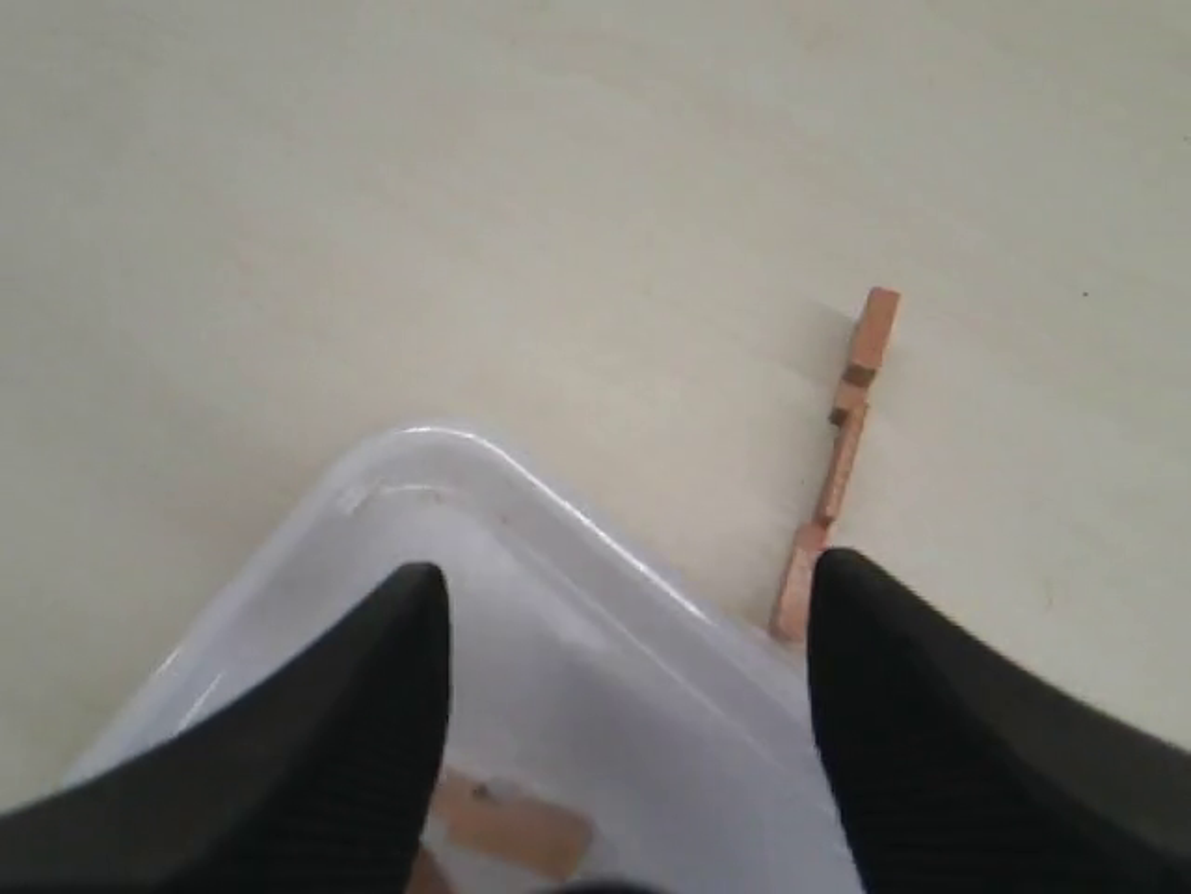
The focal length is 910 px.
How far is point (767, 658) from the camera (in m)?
0.19
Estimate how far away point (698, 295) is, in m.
0.22
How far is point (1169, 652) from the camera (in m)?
0.19
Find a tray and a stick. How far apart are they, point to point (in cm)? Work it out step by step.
Tray: pixel (468, 541), depth: about 21.2 cm
Stick: pixel (838, 468), depth: about 20.1 cm
Offset across the image: about 8.4 cm
Depth offset = 21.2 - 20.1 = 1.1 cm
Total distance = sqrt(offset across the image^2 + depth offset^2) = sqrt(8.4^2 + 1.1^2) = 8.5 cm
